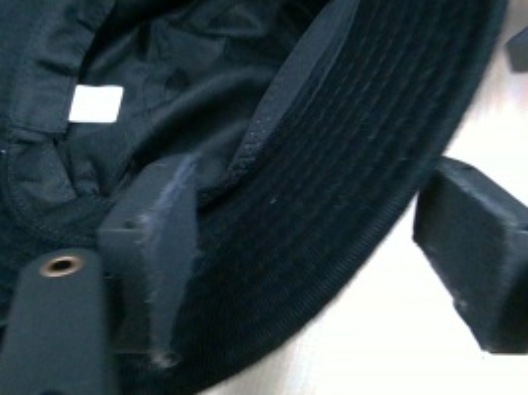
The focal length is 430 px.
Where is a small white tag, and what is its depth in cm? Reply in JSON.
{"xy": [95, 103], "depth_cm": 25.2}
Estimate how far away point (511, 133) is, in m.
0.231
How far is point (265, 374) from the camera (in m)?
0.176
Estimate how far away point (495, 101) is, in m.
0.242
